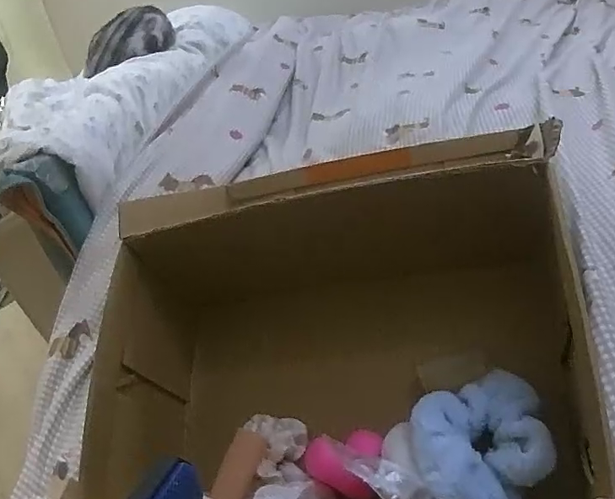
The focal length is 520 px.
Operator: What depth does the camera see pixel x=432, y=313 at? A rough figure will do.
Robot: about 347 mm
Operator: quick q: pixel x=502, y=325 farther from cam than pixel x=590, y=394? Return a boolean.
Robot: true
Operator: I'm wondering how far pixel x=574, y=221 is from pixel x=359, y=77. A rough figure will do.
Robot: about 697 mm
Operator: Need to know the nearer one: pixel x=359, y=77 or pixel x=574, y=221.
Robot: pixel x=574, y=221
